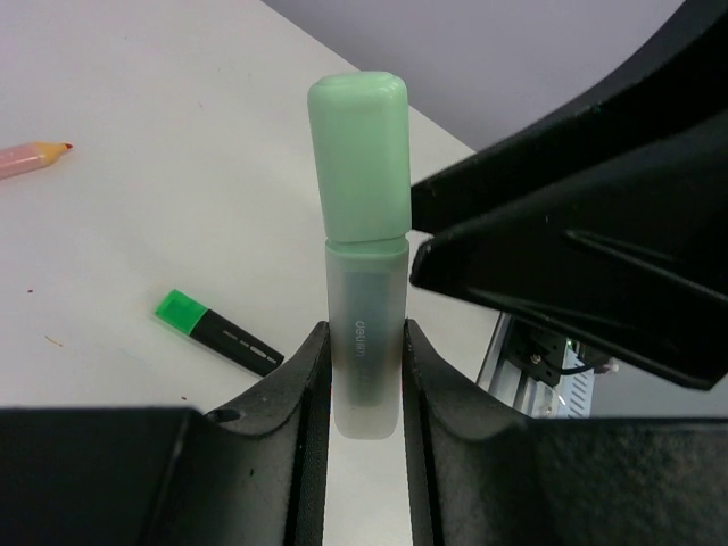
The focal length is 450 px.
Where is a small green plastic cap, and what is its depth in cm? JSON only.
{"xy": [357, 110], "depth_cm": 10.2}
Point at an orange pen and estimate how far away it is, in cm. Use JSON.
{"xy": [31, 156], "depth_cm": 37.4}
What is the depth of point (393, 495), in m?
0.350
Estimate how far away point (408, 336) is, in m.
0.127
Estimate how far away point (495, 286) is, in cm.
10.7
